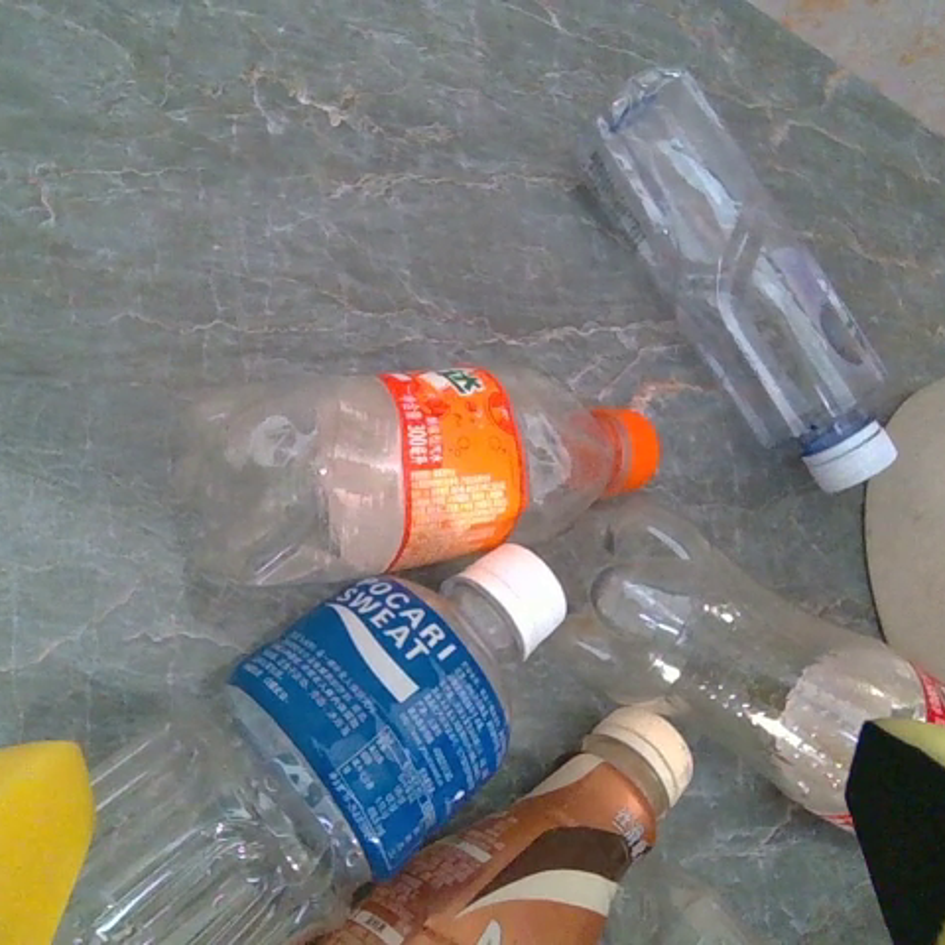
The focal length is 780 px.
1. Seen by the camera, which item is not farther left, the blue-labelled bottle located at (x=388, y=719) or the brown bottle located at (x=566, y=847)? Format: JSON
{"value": "the brown bottle"}
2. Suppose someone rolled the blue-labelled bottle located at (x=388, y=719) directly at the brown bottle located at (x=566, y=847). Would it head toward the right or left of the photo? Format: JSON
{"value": "right"}
